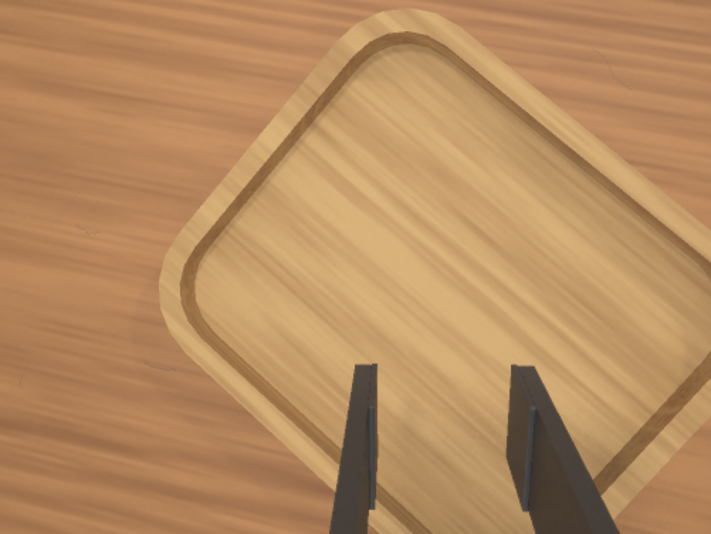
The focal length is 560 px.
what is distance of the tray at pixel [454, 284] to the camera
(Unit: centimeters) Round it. 19 centimeters from the camera.
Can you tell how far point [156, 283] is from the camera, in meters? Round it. 0.21 meters from the camera.
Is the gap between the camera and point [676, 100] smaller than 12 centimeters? no
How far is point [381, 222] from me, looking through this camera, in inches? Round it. Approximately 7 inches.
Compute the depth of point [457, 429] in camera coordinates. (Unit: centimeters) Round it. 19 centimeters from the camera.
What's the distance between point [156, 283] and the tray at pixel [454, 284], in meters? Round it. approx 0.11 meters
